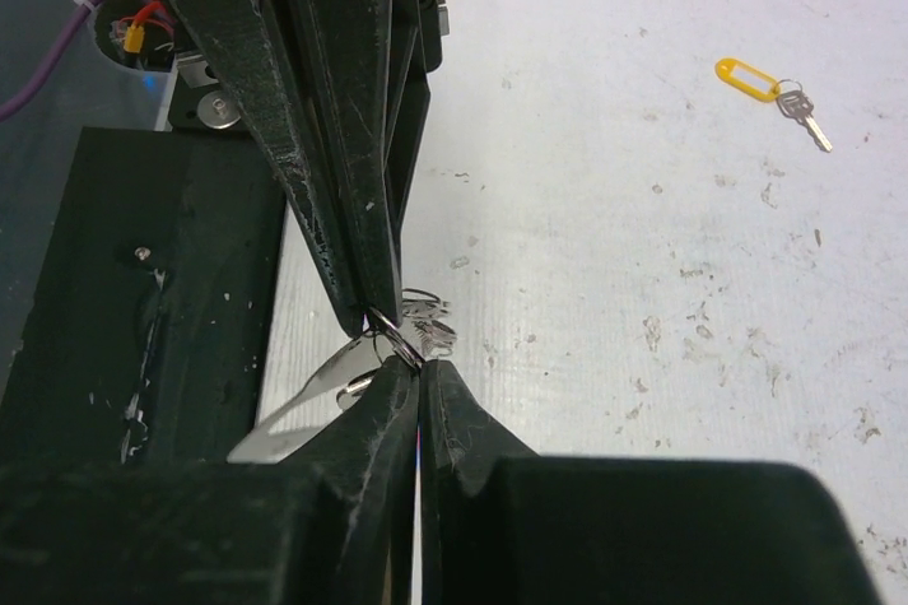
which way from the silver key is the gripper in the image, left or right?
left
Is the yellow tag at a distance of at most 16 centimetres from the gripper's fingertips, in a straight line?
no
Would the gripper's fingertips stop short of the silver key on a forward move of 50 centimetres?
no
